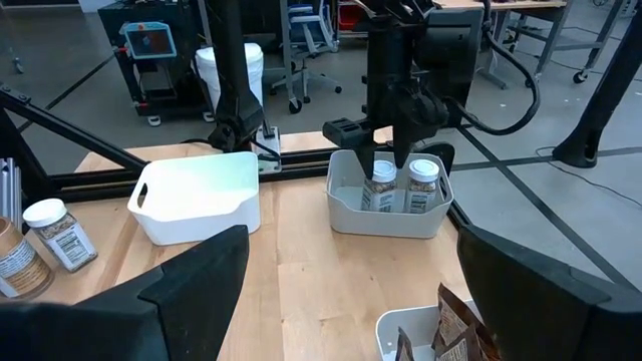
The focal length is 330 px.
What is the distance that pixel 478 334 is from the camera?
0.912 feet

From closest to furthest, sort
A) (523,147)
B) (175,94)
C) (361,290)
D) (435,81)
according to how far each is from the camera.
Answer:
(435,81), (361,290), (523,147), (175,94)

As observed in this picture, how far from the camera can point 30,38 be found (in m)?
4.640

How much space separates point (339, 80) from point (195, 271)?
11.386ft

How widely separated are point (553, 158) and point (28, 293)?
269.0cm

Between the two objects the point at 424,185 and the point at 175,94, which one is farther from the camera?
the point at 175,94

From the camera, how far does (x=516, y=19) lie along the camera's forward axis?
138.94 inches

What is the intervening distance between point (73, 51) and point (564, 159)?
18.353 ft

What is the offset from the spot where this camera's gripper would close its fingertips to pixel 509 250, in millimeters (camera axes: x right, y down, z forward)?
(38, -1, -26)

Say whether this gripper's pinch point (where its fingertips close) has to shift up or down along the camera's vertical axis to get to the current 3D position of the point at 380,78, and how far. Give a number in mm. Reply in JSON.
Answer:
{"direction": "up", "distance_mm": 148}

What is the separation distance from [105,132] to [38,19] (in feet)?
13.859

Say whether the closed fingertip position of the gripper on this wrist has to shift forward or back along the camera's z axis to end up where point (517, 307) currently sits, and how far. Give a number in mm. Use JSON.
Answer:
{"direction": "back", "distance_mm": 32}

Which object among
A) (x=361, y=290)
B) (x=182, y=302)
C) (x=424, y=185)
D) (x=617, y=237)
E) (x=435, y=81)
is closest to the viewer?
(x=182, y=302)

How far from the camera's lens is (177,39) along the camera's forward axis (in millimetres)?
2378

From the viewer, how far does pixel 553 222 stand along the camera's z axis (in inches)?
67.97

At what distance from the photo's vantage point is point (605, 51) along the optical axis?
337.6 centimetres

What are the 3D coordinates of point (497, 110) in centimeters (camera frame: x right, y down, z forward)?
(154.8, -63.4, 284.9)

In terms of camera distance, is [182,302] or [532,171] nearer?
[182,302]

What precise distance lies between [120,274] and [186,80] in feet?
8.330

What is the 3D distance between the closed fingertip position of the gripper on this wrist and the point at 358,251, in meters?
0.414

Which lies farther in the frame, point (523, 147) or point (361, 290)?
point (523, 147)

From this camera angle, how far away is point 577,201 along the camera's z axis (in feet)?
6.087

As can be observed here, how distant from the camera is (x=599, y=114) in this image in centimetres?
200.6

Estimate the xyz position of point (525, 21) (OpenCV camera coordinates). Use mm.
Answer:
(2220, -1760, 3503)

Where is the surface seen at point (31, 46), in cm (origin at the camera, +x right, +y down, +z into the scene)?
(-400.2, -186.8, 441.2)

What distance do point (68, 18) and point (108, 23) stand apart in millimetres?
4468

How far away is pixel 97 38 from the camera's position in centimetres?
473.2
